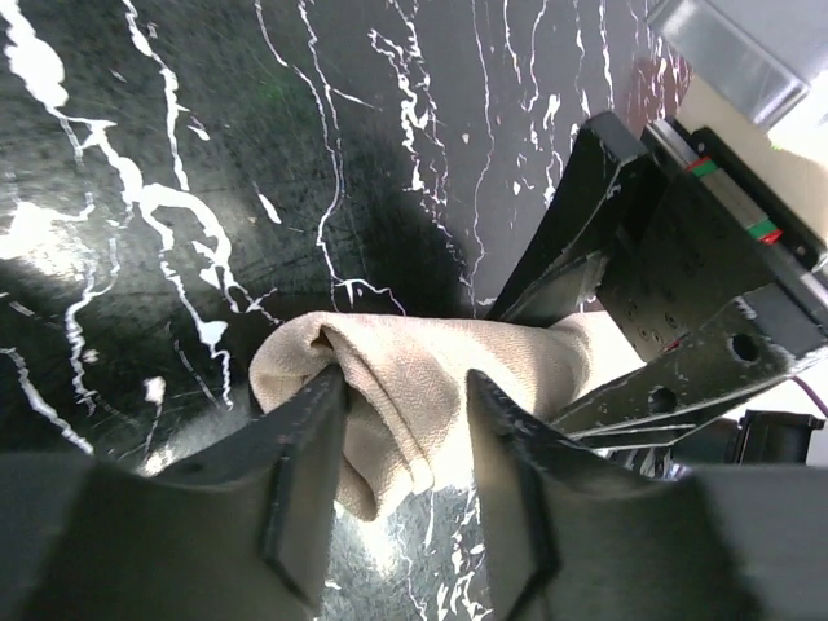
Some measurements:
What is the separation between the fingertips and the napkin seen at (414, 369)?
0.4 cm.
